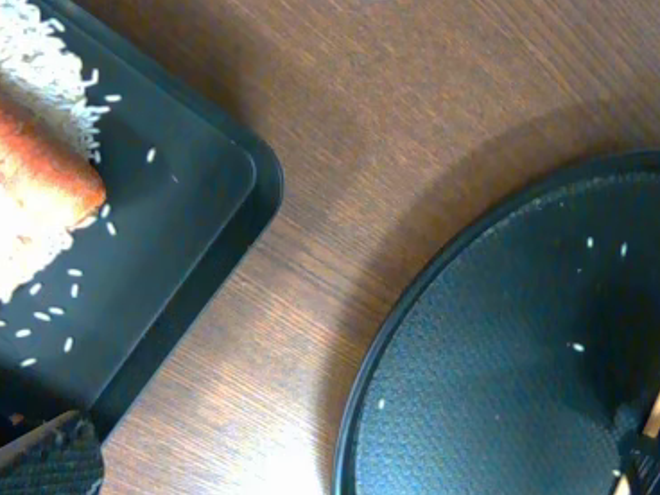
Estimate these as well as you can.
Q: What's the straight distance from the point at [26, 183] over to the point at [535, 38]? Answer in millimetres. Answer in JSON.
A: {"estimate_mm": 246}
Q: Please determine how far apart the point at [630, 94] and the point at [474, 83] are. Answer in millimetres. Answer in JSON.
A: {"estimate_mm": 94}
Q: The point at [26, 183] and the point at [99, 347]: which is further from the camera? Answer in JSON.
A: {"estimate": "point at [99, 347]"}
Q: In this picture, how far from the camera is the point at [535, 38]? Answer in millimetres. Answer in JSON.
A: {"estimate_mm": 292}
